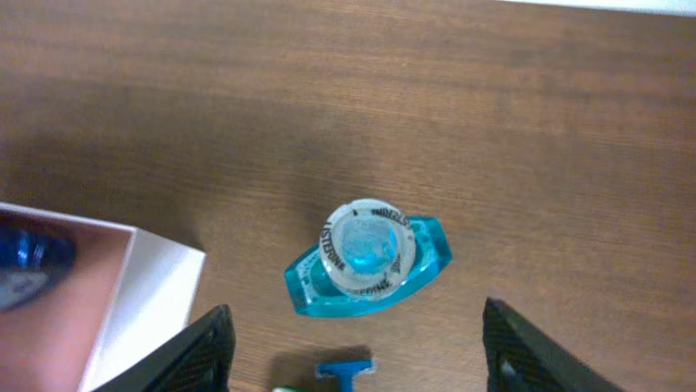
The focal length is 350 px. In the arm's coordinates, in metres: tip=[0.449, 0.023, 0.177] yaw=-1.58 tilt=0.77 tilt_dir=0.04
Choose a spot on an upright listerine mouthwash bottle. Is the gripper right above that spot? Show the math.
Upright listerine mouthwash bottle: at (369, 259)
Going straight down, the gripper lands at: (351, 322)
Offset right in the picture ≈ 0.008 m
Offset up in the picture ≈ 0.019 m
Picture right, in the arm's axes = (cos(yaw), sin(yaw)) = (cos(-1.58), sin(-1.58)) = (-0.009, -1.000)
Picture up, in the arm's axes = (-sin(yaw), cos(yaw)) = (1.000, -0.009)
Move = offset right · picture right + offset up · picture up = 0.008 · (-0.009, -1.000) + 0.019 · (1.000, -0.009) = (0.019, -0.008) m
Target = tip + move = (0.449, 0.023) + (0.019, -0.008) = (0.468, 0.015) m
Length of the move = √(0.019² + (-0.008)²) = 0.021 m
Lined up (within 0.02 m)? 0.021 ≥ 0.02, so no
